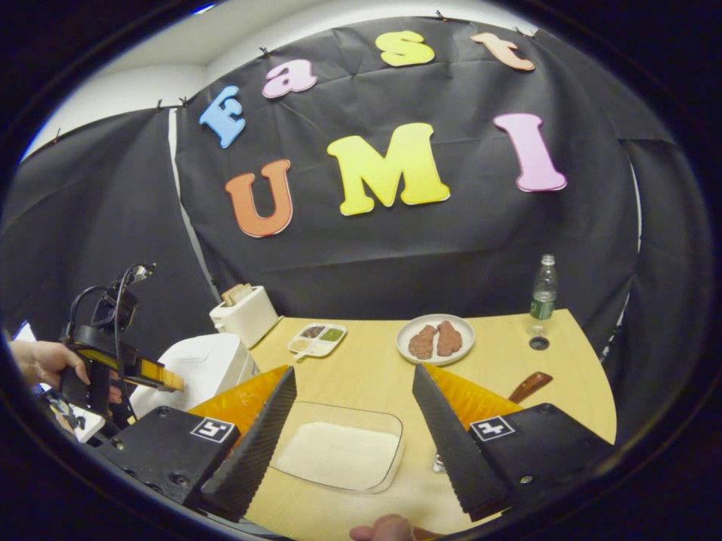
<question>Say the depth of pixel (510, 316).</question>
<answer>~56.2 centimetres.</answer>
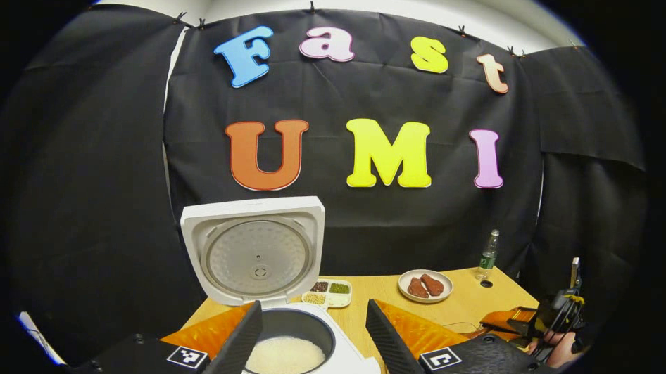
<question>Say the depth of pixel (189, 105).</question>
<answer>~70.8 centimetres.</answer>
